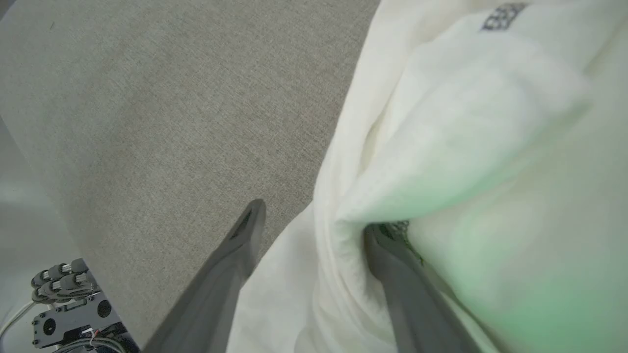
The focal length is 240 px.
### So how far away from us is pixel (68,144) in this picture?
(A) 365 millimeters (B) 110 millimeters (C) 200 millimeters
C

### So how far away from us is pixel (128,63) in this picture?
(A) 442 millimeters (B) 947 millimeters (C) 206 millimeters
C

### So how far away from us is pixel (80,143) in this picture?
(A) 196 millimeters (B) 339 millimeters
A

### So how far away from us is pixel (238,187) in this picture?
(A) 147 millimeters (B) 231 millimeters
A

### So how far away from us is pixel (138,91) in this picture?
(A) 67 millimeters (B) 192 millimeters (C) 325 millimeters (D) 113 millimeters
B

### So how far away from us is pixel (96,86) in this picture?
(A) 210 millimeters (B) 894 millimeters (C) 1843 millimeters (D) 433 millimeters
A

